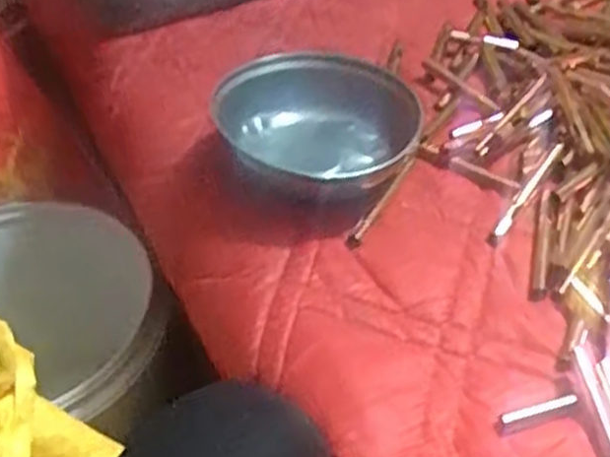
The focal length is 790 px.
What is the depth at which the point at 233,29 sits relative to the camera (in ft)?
2.57

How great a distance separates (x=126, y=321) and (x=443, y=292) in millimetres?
527

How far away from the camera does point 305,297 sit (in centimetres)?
48.5

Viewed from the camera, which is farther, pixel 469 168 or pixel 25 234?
pixel 25 234

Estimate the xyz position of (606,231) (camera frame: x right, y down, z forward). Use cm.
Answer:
(19.4, 0.2, 50.3)

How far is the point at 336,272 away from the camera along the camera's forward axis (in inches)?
19.75

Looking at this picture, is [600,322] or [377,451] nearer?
[377,451]

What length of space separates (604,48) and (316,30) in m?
0.26

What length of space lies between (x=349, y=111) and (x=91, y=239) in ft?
1.23

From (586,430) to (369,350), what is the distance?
0.13 metres

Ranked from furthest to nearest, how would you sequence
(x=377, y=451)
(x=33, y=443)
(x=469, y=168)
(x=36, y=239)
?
(x=36, y=239)
(x=469, y=168)
(x=33, y=443)
(x=377, y=451)

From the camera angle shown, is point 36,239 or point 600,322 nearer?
point 600,322

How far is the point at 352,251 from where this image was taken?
1.684 ft

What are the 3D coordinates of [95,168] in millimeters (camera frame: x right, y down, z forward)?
(-281, -80, 1078)

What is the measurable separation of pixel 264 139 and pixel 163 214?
0.11m

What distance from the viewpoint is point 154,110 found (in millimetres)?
741

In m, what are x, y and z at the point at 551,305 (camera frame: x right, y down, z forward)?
(0.149, 0.047, 0.475)

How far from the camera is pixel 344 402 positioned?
424mm

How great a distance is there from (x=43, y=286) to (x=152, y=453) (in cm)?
53.4

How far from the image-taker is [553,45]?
0.65 m

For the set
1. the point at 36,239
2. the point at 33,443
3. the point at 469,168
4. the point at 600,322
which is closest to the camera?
the point at 600,322

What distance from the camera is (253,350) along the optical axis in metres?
0.47

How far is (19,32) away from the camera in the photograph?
3.195ft
